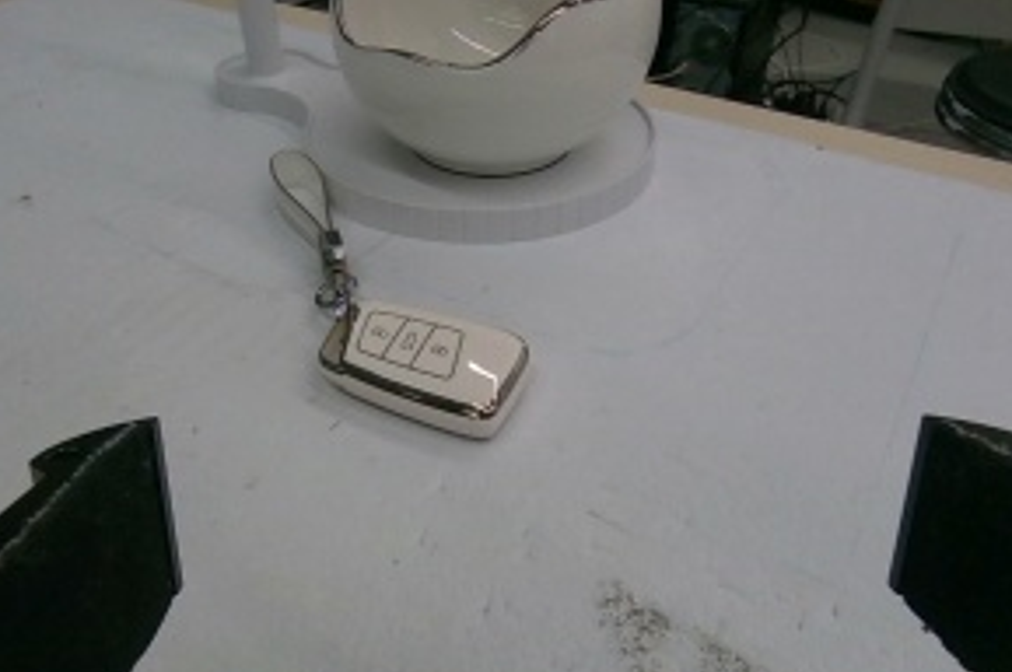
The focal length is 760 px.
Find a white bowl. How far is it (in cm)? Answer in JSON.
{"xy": [491, 75], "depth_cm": 27.0}
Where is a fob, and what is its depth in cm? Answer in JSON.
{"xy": [428, 365], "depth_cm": 23.3}
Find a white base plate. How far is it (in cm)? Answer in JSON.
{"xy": [407, 197], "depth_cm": 31.5}
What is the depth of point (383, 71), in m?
0.29
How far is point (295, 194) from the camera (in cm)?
32.2
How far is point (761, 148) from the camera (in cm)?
37.0
